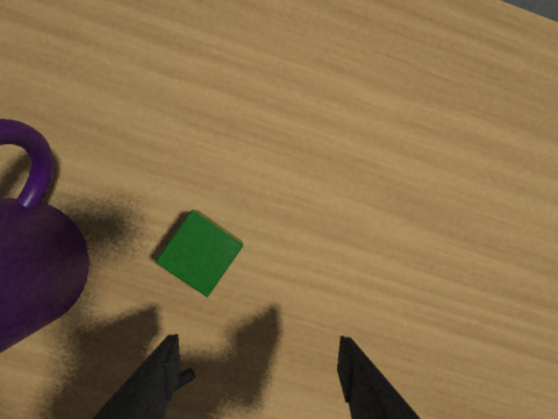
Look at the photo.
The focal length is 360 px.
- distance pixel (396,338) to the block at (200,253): 13.2 centimetres
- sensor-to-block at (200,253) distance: 17.6 centimetres
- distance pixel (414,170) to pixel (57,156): 21.0 centimetres
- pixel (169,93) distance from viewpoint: 20.6 centimetres
